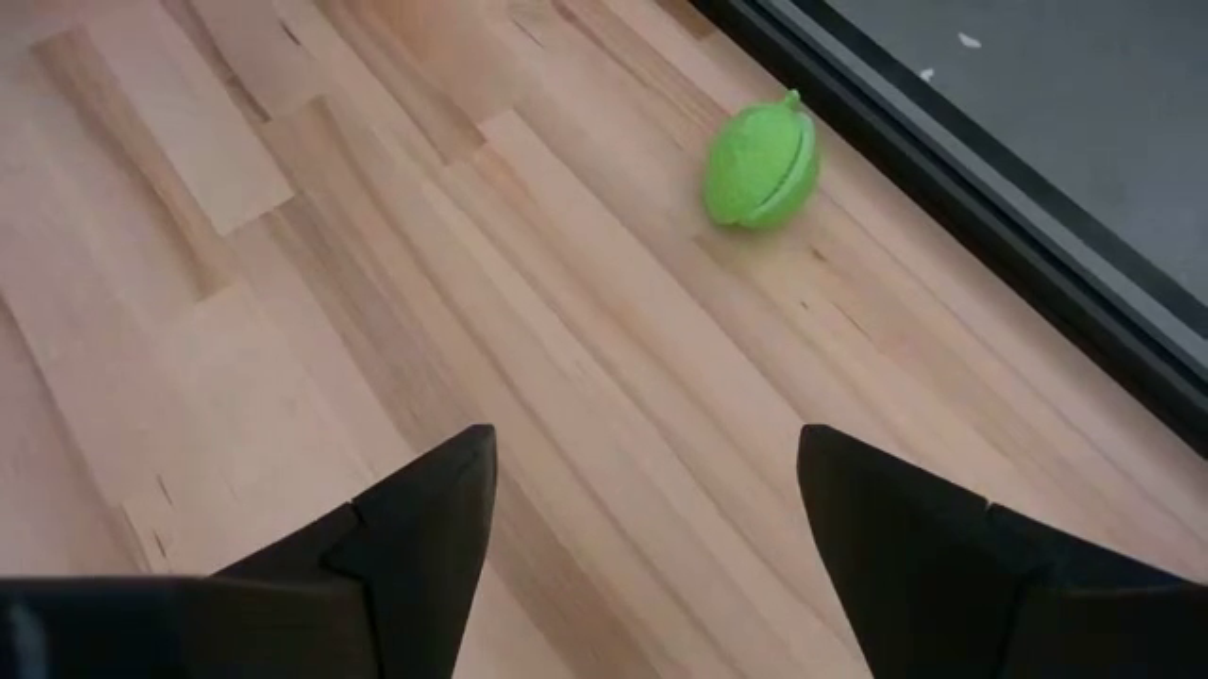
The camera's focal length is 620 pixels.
In the real world, how wide is the light green ball in centimetres? Roughly is fine. Just the number.
6

In this picture, how far from the camera is the light green ball in centimetres? Roughly is fine. Just the number.
28

